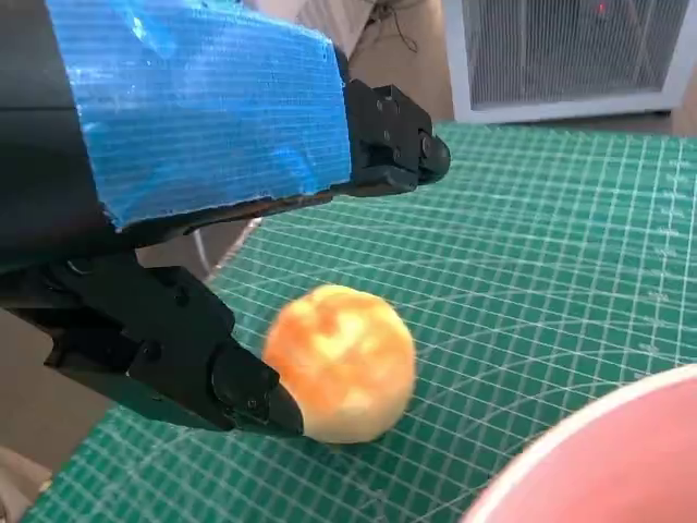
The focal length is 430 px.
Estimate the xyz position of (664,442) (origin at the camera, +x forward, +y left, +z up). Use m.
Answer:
(0.113, -0.085, -0.048)

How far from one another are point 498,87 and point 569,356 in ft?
4.262

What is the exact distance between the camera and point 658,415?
10.4cm

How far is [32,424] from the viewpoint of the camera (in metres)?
0.965

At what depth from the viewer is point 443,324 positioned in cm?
23.3

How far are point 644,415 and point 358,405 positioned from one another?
105 mm

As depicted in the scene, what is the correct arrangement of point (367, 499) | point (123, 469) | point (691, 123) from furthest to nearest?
point (691, 123)
point (123, 469)
point (367, 499)

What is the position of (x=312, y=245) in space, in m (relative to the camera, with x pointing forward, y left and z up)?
(0.299, 0.024, 0.013)

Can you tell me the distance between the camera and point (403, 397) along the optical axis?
19.2 cm

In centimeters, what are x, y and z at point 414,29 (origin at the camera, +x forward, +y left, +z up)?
(200.0, -31.8, 110.4)

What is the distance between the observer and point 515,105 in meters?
1.290

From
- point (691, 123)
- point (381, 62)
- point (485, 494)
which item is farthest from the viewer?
point (381, 62)

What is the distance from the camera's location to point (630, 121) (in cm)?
118.2

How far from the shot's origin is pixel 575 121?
1251 millimetres

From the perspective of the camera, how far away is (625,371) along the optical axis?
0.635 ft

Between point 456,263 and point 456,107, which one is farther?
point 456,107

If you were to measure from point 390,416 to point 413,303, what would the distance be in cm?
7.4

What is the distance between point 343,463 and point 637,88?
4.355 ft

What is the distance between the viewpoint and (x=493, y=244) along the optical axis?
0.257m

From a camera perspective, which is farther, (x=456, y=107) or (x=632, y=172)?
(x=456, y=107)

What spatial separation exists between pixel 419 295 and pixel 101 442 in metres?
0.200
